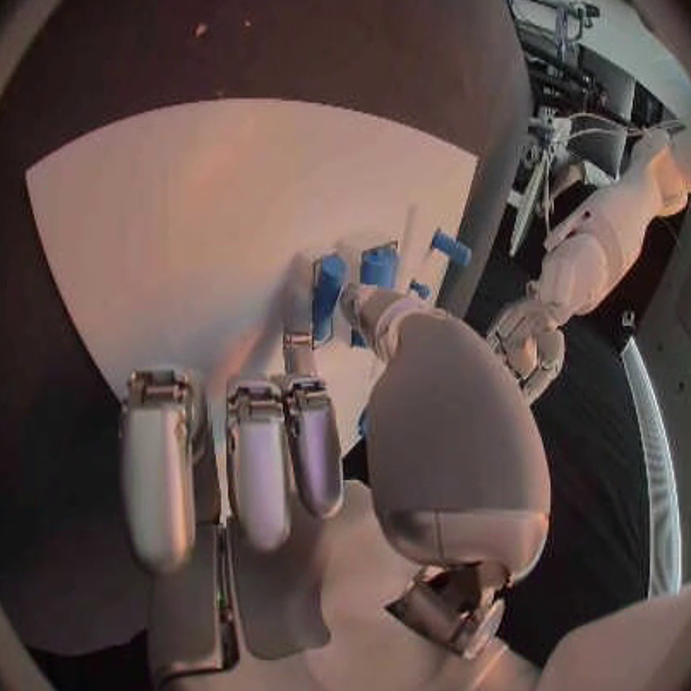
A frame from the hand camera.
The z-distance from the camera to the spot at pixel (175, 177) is 0.07 meters.
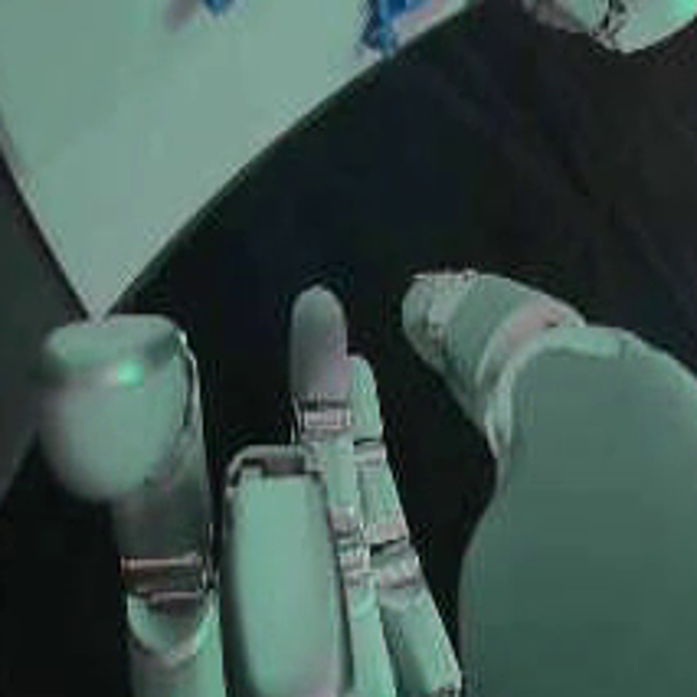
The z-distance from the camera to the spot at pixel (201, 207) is 0.26 meters.
